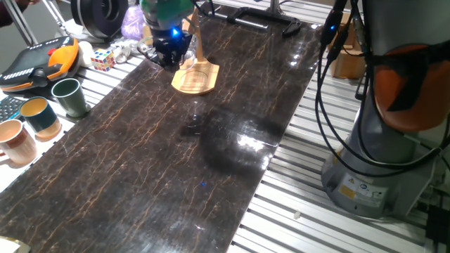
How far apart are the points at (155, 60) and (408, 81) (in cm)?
55.2
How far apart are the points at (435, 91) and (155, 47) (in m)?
0.574
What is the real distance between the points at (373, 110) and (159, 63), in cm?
50.9
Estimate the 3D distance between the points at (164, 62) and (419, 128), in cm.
58.3
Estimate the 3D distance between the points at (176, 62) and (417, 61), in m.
0.570
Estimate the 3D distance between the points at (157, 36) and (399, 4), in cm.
49.0
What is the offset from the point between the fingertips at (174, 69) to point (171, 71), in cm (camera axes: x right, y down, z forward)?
-0.4, 0.8, -1.3
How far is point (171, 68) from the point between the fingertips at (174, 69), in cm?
2.7
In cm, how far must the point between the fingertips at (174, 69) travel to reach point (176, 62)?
3.5
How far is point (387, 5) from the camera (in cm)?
44.3
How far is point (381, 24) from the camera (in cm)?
46.2
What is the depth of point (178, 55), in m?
0.835
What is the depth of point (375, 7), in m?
0.460
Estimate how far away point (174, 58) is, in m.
0.852
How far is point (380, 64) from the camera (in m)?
0.482
